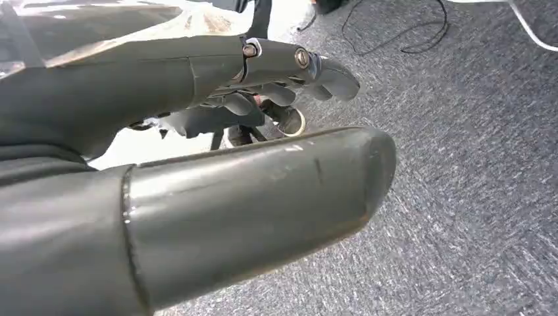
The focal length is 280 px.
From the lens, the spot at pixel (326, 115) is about 96.2 cm away.
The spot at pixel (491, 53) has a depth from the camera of 67.0 cm.
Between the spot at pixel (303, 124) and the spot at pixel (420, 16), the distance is 50.6 cm.
